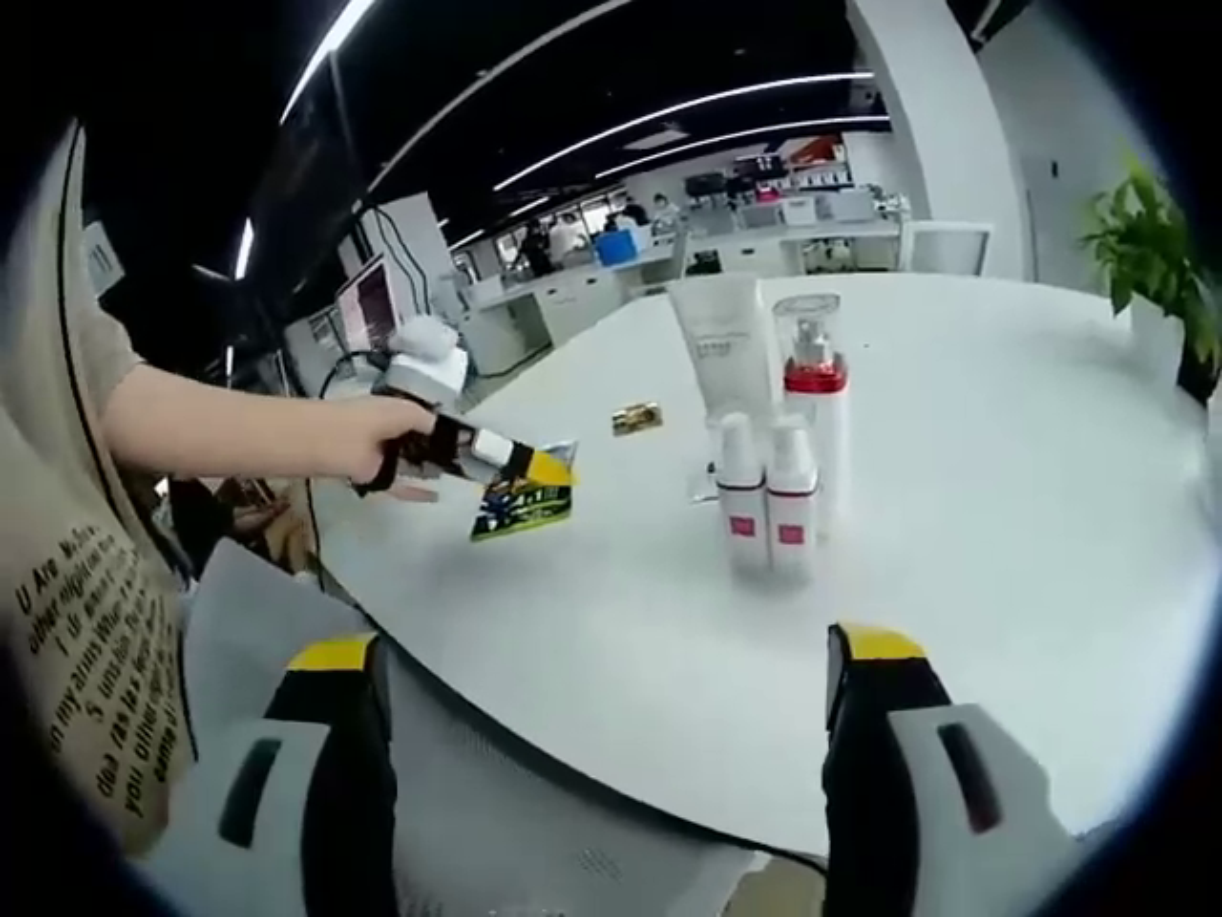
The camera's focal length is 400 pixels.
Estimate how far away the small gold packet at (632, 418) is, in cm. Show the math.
Actual size ≈ 6.3 cm
Opposite edges: (613, 424), (660, 412)
Size in pixels = √((660 - 613)² + (424 - 412)²) = 49 px
Distance = focal length · actual size / size in pixels = 400 · 6.3 / 49 = 51.4 cm
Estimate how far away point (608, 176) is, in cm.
445.8
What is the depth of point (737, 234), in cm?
277.2
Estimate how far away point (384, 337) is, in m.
0.694
